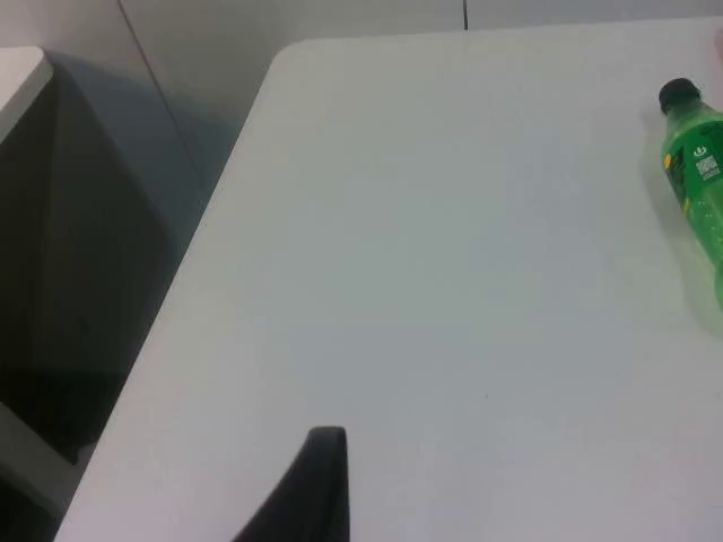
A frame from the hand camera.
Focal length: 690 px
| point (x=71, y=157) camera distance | 0.983 metres |
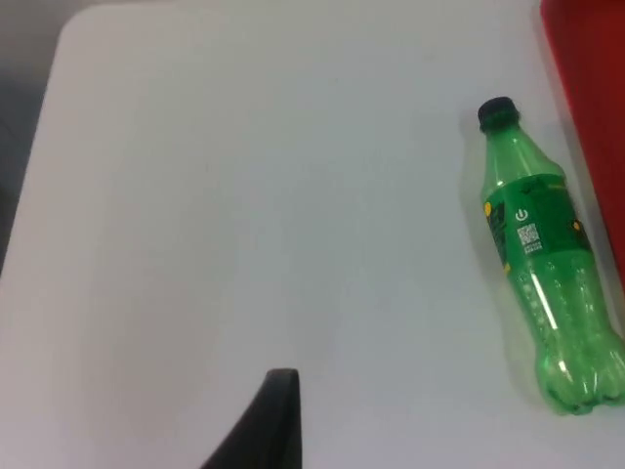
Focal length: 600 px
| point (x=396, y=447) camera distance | 0.406 metres |
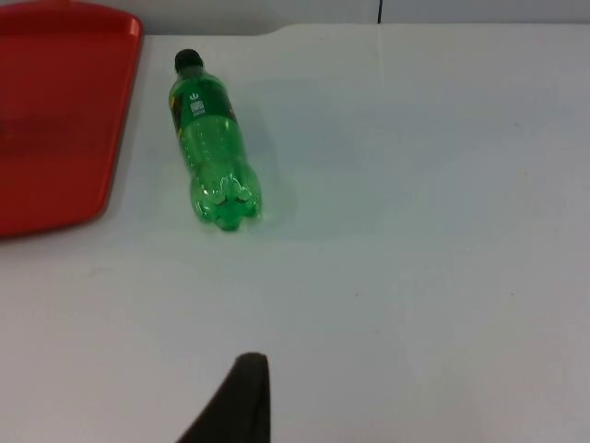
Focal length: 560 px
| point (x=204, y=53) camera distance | 0.684 metres |
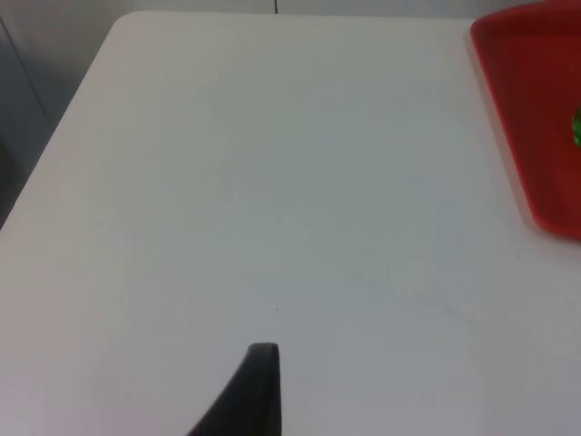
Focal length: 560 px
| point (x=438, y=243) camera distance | 0.487 metres |
